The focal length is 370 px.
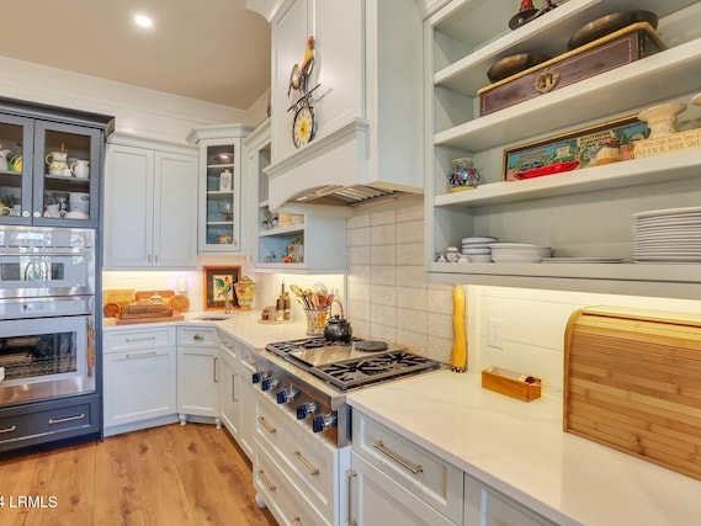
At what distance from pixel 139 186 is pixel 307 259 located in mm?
1785

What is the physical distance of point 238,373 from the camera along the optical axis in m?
2.48

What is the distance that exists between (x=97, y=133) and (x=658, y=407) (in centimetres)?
343

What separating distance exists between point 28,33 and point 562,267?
3.49 meters

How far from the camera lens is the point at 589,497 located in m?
0.77

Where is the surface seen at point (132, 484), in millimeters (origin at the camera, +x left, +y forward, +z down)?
(1304, 2255, 1327)

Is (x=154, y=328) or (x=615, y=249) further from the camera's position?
(x=154, y=328)

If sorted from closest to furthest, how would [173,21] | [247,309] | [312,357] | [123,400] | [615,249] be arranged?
[615,249]
[312,357]
[173,21]
[123,400]
[247,309]

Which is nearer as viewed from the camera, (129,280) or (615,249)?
(615,249)

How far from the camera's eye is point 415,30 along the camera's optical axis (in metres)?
1.47

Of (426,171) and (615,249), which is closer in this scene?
(615,249)

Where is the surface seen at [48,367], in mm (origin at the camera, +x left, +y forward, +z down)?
(2101, 2629, 730)

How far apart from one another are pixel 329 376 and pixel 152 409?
2.16 metres

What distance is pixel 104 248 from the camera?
2.91m

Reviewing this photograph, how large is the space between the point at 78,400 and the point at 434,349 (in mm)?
2562

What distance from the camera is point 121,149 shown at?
2.99 metres

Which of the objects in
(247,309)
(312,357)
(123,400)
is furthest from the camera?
(247,309)

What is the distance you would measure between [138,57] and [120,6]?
561mm

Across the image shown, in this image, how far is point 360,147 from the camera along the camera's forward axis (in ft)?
4.60

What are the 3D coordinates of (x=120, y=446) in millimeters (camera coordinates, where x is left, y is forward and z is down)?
(1653, 2706, 1318)

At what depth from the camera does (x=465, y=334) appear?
158 cm

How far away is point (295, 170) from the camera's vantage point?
1832 millimetres

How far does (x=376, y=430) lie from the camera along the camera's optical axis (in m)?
1.23
